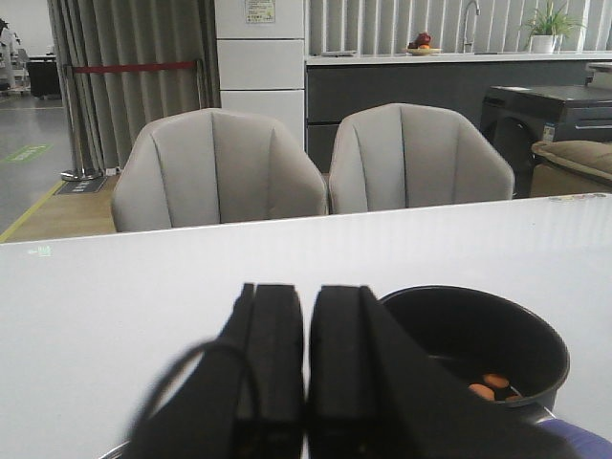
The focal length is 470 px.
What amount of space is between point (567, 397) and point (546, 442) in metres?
0.474

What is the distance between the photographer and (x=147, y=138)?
1.037 meters

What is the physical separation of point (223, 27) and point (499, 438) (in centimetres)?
275.2

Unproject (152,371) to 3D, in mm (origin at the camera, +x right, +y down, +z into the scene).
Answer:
(-163, 171, 502)

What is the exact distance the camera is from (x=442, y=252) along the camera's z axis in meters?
0.763

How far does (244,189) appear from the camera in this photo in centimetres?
110.9

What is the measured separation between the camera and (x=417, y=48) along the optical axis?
303.8 centimetres

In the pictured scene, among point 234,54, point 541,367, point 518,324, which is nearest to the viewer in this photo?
point 541,367

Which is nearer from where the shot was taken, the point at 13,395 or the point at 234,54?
the point at 13,395

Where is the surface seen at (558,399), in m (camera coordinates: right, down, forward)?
(0.241, 0.181, 0.455)

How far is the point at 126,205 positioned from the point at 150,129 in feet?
0.644

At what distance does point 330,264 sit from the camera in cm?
72.7

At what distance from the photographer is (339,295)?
10.9 cm

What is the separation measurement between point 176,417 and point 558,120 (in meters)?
1.930

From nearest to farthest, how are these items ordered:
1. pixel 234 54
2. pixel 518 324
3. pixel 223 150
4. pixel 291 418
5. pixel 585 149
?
1. pixel 291 418
2. pixel 518 324
3. pixel 223 150
4. pixel 585 149
5. pixel 234 54

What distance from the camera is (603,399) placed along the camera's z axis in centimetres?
45.4

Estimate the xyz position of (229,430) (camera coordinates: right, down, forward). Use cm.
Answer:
(-1.1, 3.1, 6.7)

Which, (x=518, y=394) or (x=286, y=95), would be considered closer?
(x=518, y=394)

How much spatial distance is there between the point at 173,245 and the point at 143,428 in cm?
75.2

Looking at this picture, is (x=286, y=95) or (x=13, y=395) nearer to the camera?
(x=13, y=395)

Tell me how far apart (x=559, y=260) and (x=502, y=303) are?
1.114ft

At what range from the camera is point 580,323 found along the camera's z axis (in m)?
0.578

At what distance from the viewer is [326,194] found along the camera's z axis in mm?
1075
